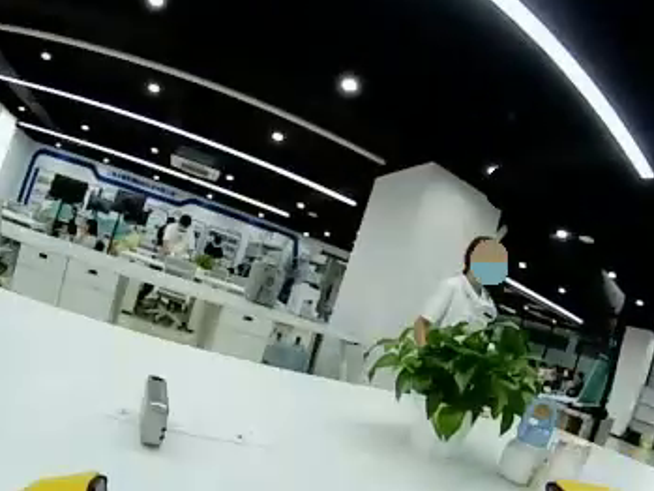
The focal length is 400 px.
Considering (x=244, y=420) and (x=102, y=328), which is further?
(x=102, y=328)

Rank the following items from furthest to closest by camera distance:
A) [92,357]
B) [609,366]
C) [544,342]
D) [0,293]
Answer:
1. [544,342]
2. [609,366]
3. [0,293]
4. [92,357]

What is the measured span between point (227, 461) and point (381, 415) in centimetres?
61.5

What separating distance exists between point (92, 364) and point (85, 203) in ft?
16.864

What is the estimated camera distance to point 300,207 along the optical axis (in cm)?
527.4

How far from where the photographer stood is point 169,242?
485.1cm

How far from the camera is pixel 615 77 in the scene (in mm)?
1480

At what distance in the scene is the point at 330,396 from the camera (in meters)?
1.038

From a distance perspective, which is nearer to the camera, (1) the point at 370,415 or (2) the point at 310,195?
(1) the point at 370,415

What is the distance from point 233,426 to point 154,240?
4.828 meters

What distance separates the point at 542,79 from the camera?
1.996 m

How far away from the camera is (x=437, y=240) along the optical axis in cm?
315.6

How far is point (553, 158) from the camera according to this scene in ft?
8.671

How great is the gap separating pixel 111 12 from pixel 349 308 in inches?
132.76

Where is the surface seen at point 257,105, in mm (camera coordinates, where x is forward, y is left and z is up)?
(3511, 644, 1322)

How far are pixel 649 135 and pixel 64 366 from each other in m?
2.803

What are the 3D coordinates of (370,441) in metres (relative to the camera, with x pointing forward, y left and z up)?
(0.756, -0.092, -0.411)

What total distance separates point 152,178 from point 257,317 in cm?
336.9

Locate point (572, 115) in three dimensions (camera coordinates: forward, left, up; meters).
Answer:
(2.134, -1.593, 0.904)

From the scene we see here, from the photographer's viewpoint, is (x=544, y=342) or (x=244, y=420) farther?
(x=544, y=342)

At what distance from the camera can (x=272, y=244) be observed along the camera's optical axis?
17.508ft

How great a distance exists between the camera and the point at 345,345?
3229 millimetres

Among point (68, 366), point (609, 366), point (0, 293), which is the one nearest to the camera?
point (68, 366)
